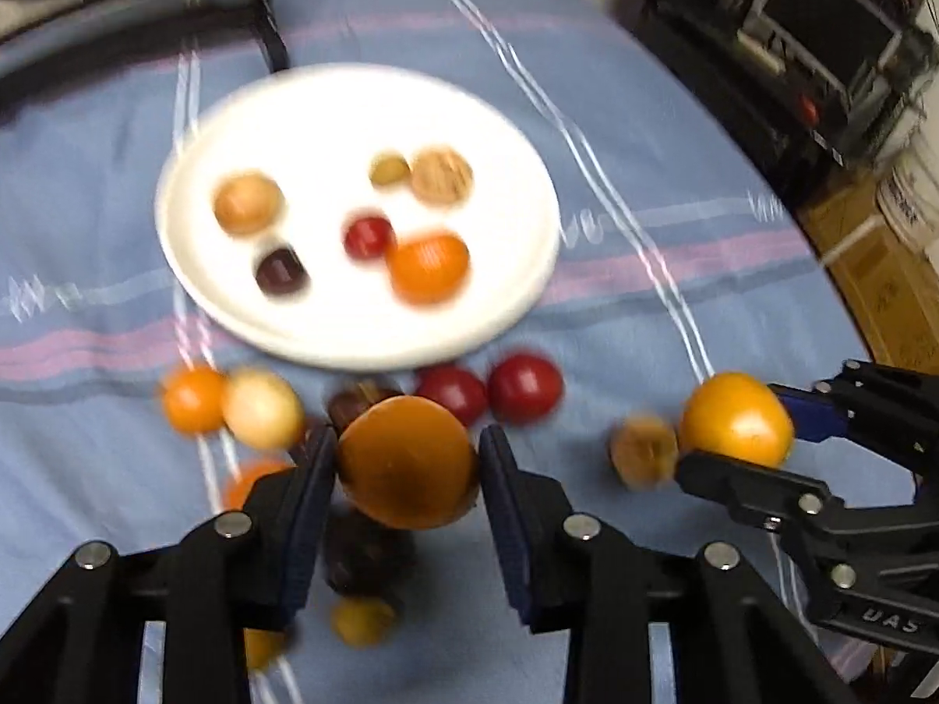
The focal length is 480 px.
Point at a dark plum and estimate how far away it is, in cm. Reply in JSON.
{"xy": [280, 270], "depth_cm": 25.3}
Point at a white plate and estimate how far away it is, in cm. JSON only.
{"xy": [483, 317], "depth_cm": 25.5}
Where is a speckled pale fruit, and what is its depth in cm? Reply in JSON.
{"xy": [643, 451], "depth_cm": 22.1}
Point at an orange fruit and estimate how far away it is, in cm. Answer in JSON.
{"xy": [407, 461], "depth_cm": 11.2}
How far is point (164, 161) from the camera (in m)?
0.326
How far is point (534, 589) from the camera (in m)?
0.068
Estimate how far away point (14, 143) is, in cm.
33.2
